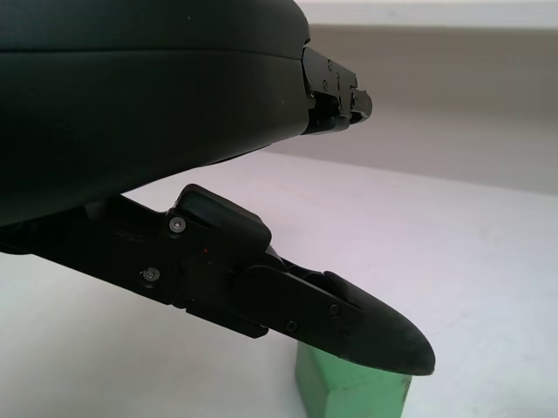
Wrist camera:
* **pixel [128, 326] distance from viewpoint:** 25 centimetres
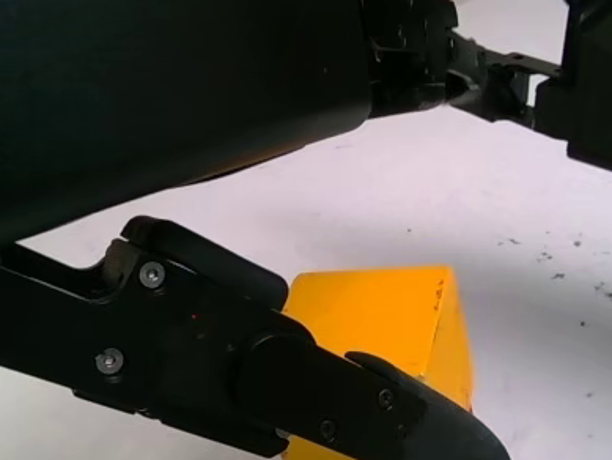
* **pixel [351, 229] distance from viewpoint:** 34 centimetres
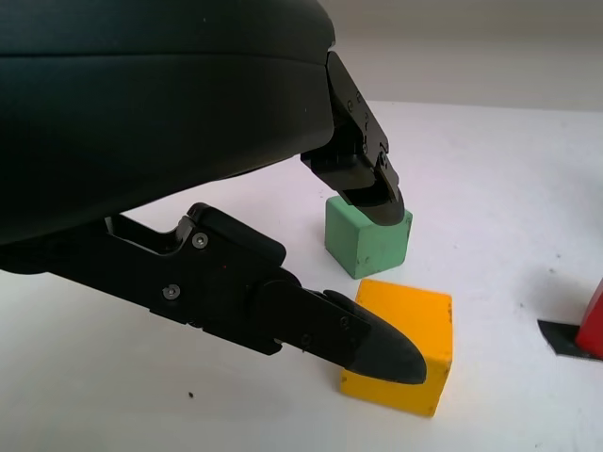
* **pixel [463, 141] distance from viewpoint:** 47 centimetres
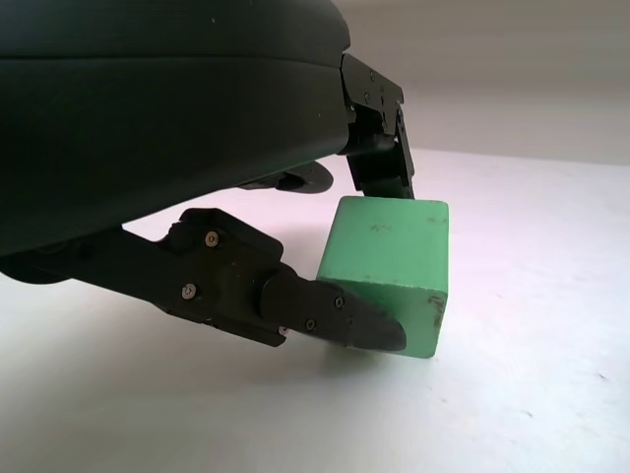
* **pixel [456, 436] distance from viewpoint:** 13 centimetres
